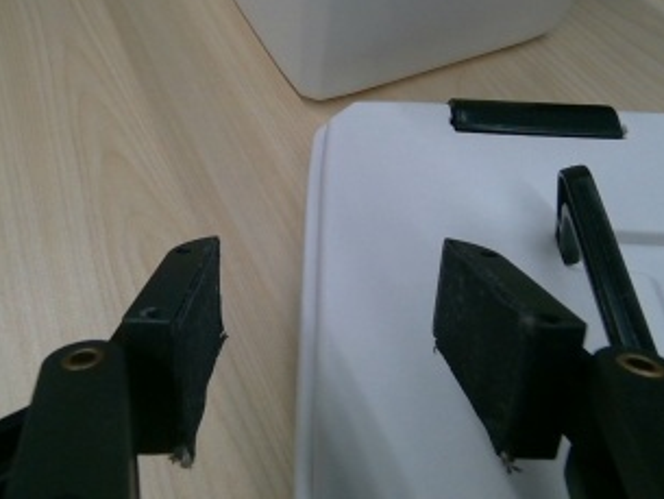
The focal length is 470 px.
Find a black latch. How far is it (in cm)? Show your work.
Position in the image: (532, 118)
Endpoints: (451, 115), (618, 123)
Span in the image = sqrt((618 - 451)^2 + (123 - 115)^2) = 167 px
Real span: about 6.8 cm
Depth = focal length * real span / span in the image = 470 * 6.8 / 167 = 19.1 cm
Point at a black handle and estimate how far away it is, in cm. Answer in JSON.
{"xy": [595, 247], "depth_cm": 9.9}
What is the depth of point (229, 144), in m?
0.219
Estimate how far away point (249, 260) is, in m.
0.190
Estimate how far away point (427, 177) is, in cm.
17.7
